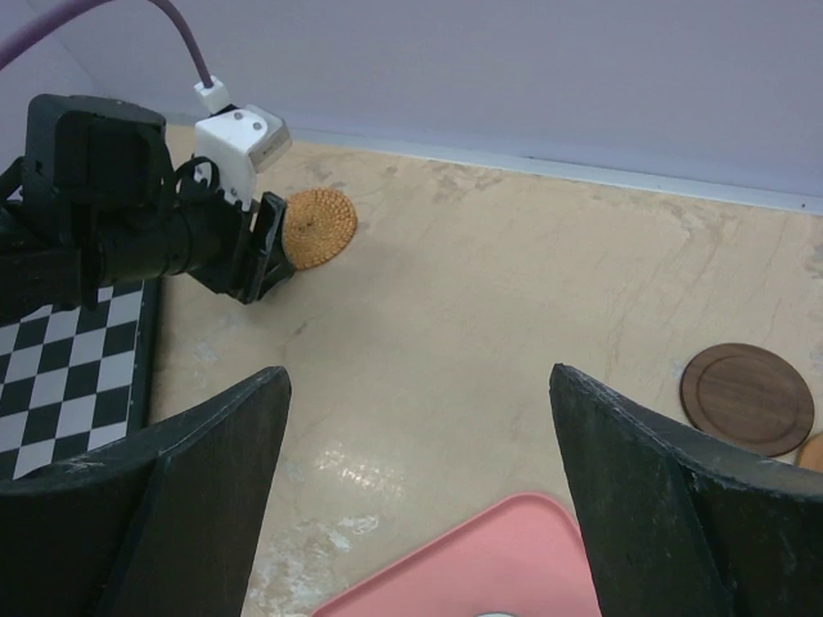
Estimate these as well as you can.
(1) Work out how far left or right the woven orange-tan round coaster @ (322,217) is from the claw.
Solution: In the left-right direction, the woven orange-tan round coaster @ (322,217) is displaced from the claw by 0.107 metres left.
(2) Work out how far left or right the pink tray @ (512,559) is from the claw.
Solution: In the left-right direction, the pink tray @ (512,559) is displaced from the claw by 0.066 metres right.
(3) Work out how far left or right the dark brown coaster @ (743,395) is from the claw.
Solution: In the left-right direction, the dark brown coaster @ (743,395) is displaced from the claw by 0.245 metres right.
(4) How far does the arm still need to advance before the fingertips are even with the pink tray @ (512,559)?
Solution: Moving straight along its axis, the tool tip reaches the level of the pink tray @ (512,559) after 0.015 metres.
(5) How far ahead along the tool axis is the woven orange-tan round coaster @ (322,217) from the TCP?
Solution: Ignoring sideways offset, the woven orange-tan round coaster @ (322,217) is ahead of the fingertips along the tool axis by 0.349 metres.
